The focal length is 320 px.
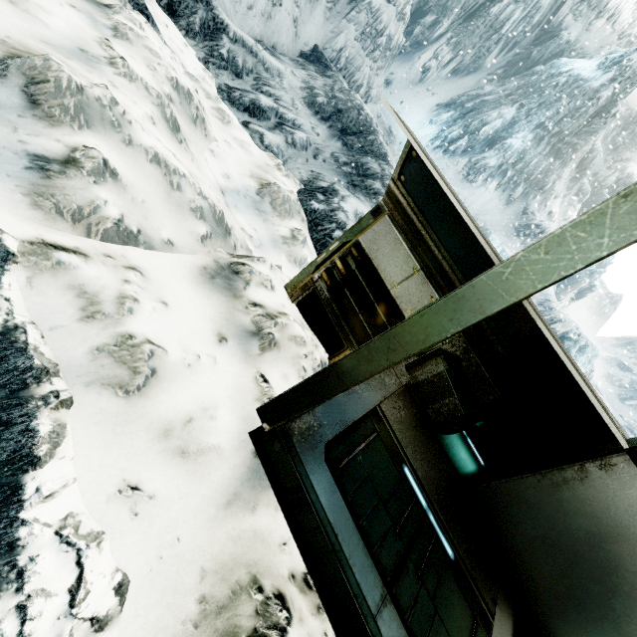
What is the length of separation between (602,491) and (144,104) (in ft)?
26.9

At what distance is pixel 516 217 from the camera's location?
27.0 metres

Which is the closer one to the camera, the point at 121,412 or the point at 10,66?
the point at 121,412

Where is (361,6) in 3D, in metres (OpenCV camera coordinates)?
(2.43, -17.48, 17.84)

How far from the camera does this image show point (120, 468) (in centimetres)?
289

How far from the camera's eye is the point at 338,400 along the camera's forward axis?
2486 mm

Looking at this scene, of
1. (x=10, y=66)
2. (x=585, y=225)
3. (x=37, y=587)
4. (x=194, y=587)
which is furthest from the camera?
(x=10, y=66)

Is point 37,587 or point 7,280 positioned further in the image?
point 7,280

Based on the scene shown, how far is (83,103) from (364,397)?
534 centimetres

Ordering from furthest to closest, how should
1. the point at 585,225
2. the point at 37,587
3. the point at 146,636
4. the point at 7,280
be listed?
the point at 7,280, the point at 146,636, the point at 37,587, the point at 585,225

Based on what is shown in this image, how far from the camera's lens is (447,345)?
15.4 ft

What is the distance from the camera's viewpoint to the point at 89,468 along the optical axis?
8.97ft

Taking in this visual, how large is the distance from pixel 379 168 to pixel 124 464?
45.4 feet

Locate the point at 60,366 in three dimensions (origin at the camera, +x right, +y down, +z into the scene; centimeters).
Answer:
(-239, 45, 295)

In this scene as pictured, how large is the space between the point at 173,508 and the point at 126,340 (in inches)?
68.0

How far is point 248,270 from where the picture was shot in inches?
223

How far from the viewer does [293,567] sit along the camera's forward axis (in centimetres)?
330

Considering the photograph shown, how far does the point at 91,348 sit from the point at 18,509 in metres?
1.41

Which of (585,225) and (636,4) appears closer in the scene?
(585,225)

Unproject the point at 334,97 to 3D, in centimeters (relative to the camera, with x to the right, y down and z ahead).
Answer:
(72, -974, 1401)

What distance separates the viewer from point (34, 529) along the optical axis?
2232 mm

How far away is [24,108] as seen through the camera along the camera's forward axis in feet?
13.0

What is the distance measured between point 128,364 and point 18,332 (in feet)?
2.99
